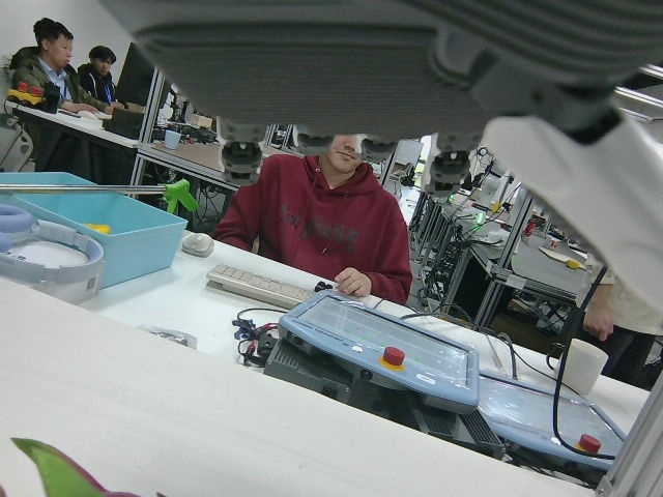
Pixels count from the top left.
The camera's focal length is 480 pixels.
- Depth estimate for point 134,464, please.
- 0.383 meters.
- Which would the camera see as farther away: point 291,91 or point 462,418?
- Point 462,418.
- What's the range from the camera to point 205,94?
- 0.100 meters.
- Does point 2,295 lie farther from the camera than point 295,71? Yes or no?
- Yes.
